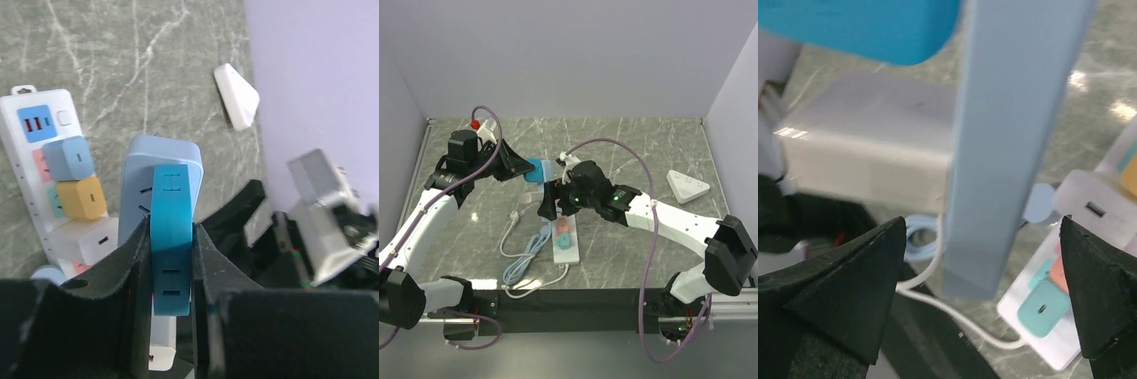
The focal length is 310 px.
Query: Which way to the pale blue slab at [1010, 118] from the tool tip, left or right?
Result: Right.
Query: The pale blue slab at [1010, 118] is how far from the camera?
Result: 0.080 meters.
